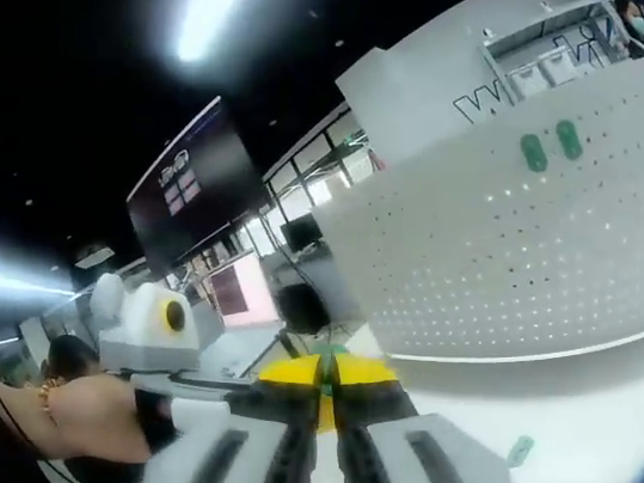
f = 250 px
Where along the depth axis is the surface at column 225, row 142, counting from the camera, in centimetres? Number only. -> 58.7
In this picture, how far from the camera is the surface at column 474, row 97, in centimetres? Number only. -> 193.4
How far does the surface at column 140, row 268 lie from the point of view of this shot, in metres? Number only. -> 5.225
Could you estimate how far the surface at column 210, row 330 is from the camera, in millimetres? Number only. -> 3637
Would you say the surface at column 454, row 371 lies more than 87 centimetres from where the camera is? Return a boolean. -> False
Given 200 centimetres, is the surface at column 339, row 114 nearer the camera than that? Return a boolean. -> False
